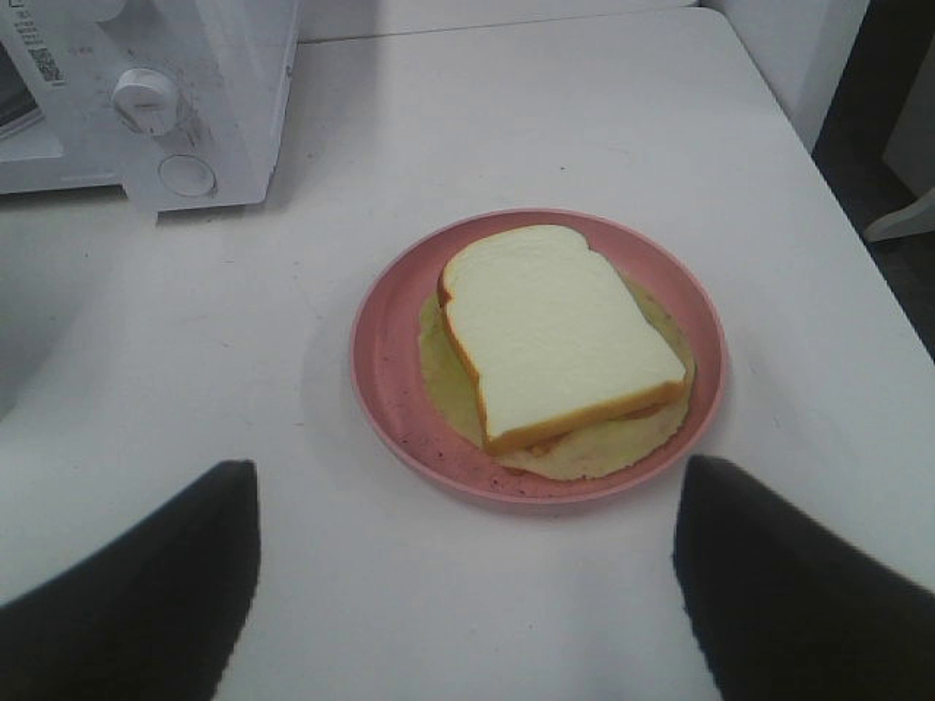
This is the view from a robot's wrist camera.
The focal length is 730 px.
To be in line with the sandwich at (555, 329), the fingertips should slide 2.0 inches right.
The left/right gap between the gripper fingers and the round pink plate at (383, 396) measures 1.7 inches left.
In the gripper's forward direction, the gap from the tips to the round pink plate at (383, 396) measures 10.7 inches.
